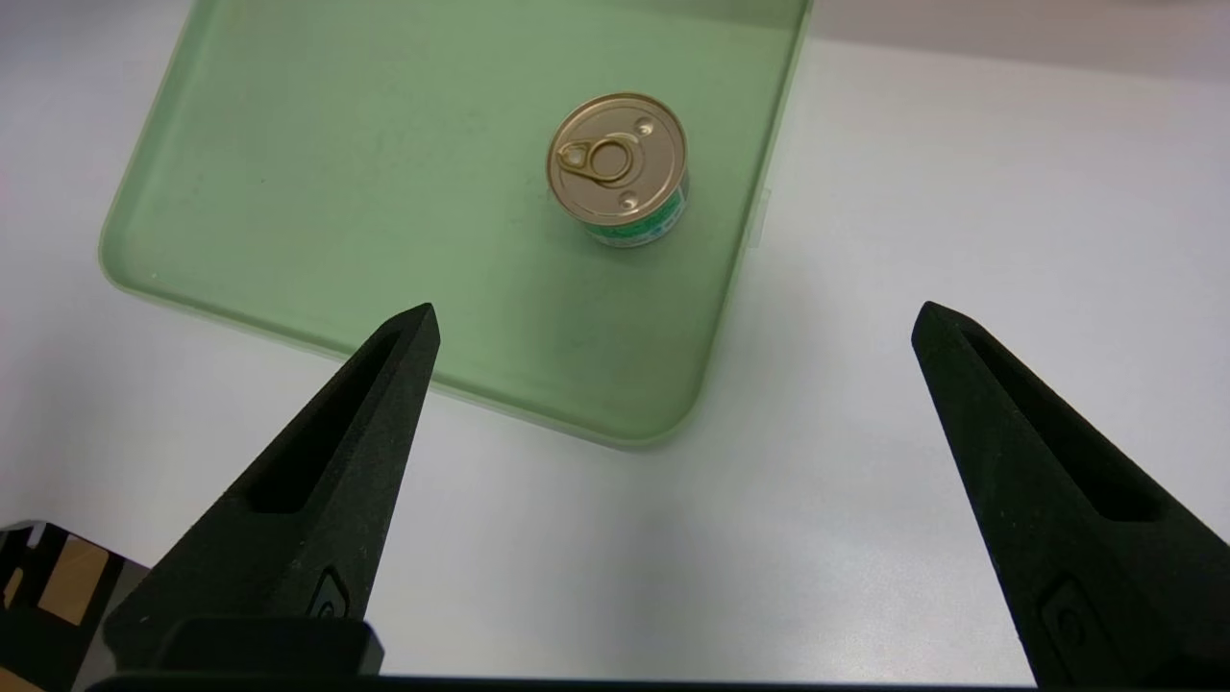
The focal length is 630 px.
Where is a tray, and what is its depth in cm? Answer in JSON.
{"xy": [334, 200], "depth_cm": 36.0}
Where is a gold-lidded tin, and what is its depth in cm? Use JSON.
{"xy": [617, 155], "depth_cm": 28.9}
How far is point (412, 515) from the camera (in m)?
0.315
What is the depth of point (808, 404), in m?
0.285
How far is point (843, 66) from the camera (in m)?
0.311
